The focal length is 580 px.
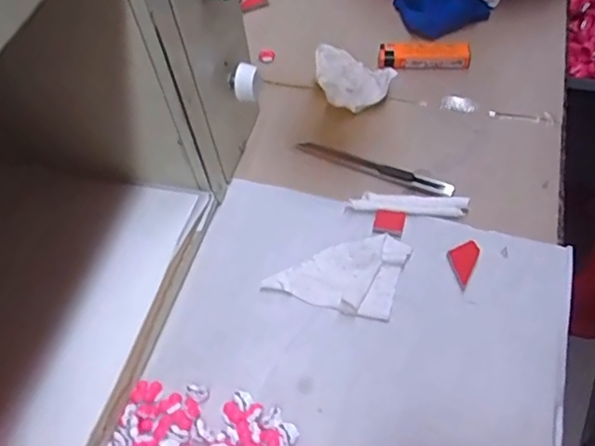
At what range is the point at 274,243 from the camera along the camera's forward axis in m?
0.43

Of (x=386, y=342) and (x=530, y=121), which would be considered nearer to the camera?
(x=386, y=342)

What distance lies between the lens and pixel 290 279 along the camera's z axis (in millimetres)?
400

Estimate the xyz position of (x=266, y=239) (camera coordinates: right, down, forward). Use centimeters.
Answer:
(-2.2, 1.3, 43.2)

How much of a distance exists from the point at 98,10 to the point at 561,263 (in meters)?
0.33

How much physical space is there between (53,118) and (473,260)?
0.30 meters

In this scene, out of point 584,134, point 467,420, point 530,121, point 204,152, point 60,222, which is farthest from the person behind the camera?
point 584,134

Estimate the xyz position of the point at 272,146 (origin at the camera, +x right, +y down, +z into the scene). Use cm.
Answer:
(-2.0, -6.4, 50.4)

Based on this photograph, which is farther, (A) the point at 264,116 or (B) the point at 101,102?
(A) the point at 264,116

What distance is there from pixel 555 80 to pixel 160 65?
0.35 metres

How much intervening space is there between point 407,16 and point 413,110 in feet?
0.38

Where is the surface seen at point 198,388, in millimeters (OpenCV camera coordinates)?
(-62, 104, 361)

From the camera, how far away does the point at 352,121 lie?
19.21 inches

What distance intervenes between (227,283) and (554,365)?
22.6 cm

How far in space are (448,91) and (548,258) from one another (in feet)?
0.60

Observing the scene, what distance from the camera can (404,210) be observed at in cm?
42.7

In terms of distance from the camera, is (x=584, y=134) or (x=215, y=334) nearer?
(x=215, y=334)

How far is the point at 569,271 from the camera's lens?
1.258 feet

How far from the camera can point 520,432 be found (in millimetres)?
324

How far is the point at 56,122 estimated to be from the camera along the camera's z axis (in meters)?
0.41

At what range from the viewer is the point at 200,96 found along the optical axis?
0.40 m

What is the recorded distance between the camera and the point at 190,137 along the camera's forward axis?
0.40 m

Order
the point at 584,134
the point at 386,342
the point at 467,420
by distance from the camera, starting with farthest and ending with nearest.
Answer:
the point at 584,134 → the point at 386,342 → the point at 467,420
